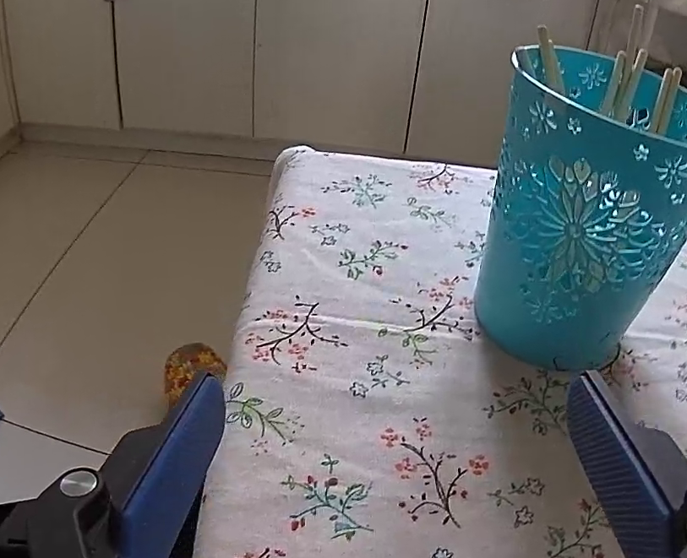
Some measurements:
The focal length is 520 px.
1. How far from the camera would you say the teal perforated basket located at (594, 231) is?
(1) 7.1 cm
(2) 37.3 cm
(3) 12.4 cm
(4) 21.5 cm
4
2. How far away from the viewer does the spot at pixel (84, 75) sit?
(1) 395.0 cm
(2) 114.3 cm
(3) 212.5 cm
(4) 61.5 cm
2
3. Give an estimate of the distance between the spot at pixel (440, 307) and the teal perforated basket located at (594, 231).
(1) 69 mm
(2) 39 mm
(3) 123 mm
3
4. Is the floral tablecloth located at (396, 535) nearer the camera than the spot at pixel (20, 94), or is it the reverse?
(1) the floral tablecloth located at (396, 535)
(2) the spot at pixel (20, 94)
1
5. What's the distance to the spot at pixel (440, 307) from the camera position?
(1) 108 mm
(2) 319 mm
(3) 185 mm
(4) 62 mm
2
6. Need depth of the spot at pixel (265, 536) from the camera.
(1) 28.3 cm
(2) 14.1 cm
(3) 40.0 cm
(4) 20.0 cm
4
